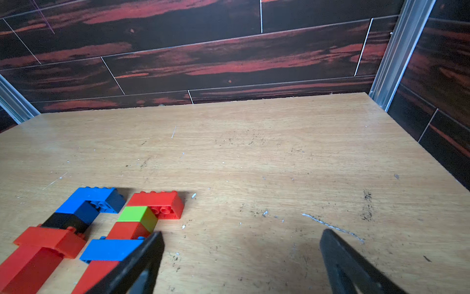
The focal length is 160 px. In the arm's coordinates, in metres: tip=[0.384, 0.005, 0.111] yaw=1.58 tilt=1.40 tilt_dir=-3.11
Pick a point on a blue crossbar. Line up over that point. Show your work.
Blue crossbar: pixel (109, 249)
Going straight down, the gripper lands: below the image
Gap right in the image ≈ -0.146 m
Gap up in the image ≈ 0.031 m
Image right, in the arm's axes = (cos(yaw), sin(yaw)) = (cos(1.58), sin(1.58)) = (-0.009, 1.000)
Image up, in the arm's axes = (-sin(yaw), cos(yaw)) = (-1.000, -0.009)
Move = gap right · image right + gap up · image up = -0.146 · (-0.009, 1.000) + 0.031 · (-1.000, -0.009) = (-0.030, -0.146) m
Target = tip + move = (0.384, 0.005) + (-0.030, -0.146) = (0.354, -0.141) m
Distance to move = √((-0.030)² + (-0.146)²) = 0.149 m
Lined up before the move (within 0.02 m)? 0.149 ≥ 0.02, so no
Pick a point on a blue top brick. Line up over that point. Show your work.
Blue top brick: pixel (88, 195)
Going straight down, the gripper lands: below the image
Gap right in the image ≈ -0.226 m
Gap up in the image ≈ 0.103 m
Image right, in the arm's axes = (cos(yaw), sin(yaw)) = (cos(1.58), sin(1.58)) = (-0.009, 1.000)
Image up, in the arm's axes = (-sin(yaw), cos(yaw)) = (-1.000, -0.009)
Move = gap right · image right + gap up · image up = -0.226 · (-0.009, 1.000) + 0.103 · (-1.000, -0.009) = (-0.101, -0.227) m
Target = tip + move = (0.384, 0.005) + (-0.101, -0.227) = (0.283, -0.222) m
Distance to move = √((-0.101)² + (-0.227)²) = 0.248 m
Lined up before the move (within 0.02 m)? 0.248 ≥ 0.02, so no
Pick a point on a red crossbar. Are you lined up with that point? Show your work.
Red crossbar: pixel (48, 240)
Going straight down, the gripper lands: below the image
Gap right in the image ≈ -0.231 m
Gap up in the image ≈ 0.045 m
Image right, in the arm's axes = (cos(yaw), sin(yaw)) = (cos(1.58), sin(1.58)) = (-0.009, 1.000)
Image up, in the arm's axes = (-sin(yaw), cos(yaw)) = (-1.000, -0.009)
Move = gap right · image right + gap up · image up = -0.231 · (-0.009, 1.000) + 0.045 · (-1.000, -0.009) = (-0.043, -0.231) m
Target = tip + move = (0.384, 0.005) + (-0.043, -0.231) = (0.341, -0.226) m
Distance to move = √((-0.043)² + (-0.231)²) = 0.235 m
Lined up (within 0.02 m)? 0.235 ≥ 0.02, so no
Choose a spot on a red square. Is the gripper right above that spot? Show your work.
Red square: pixel (124, 230)
Going straight down, the gripper lands: below the image
Gap right in the image ≈ -0.140 m
Gap up in the image ≈ 0.050 m
Image right, in the arm's axes = (cos(yaw), sin(yaw)) = (cos(1.58), sin(1.58)) = (-0.009, 1.000)
Image up, in the arm's axes = (-sin(yaw), cos(yaw)) = (-1.000, -0.009)
Move = gap right · image right + gap up · image up = -0.140 · (-0.009, 1.000) + 0.050 · (-1.000, -0.009) = (-0.049, -0.140) m
Target = tip + move = (0.384, 0.005) + (-0.049, -0.140) = (0.335, -0.135) m
Distance to move = √((-0.049)² + (-0.140)²) = 0.148 m
Lined up (within 0.02 m)? 0.148 ≥ 0.02, so no
